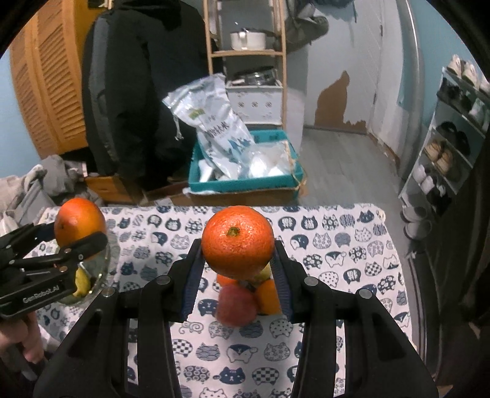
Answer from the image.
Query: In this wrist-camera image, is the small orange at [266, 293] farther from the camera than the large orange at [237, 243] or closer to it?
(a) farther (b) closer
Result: a
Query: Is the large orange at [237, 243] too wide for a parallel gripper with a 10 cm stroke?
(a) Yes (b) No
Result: b
